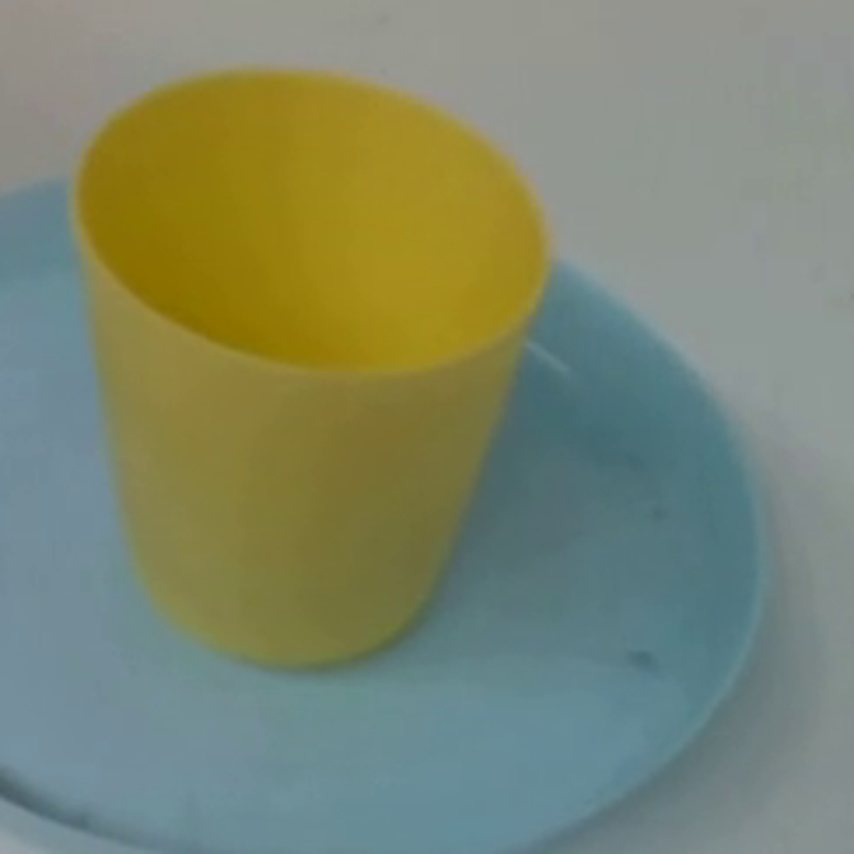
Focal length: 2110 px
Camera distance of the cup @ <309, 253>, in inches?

Roughly 15.9 in

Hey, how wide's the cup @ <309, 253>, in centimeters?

Roughly 7.3 cm

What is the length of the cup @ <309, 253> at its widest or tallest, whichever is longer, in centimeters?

Roughly 10.7 cm

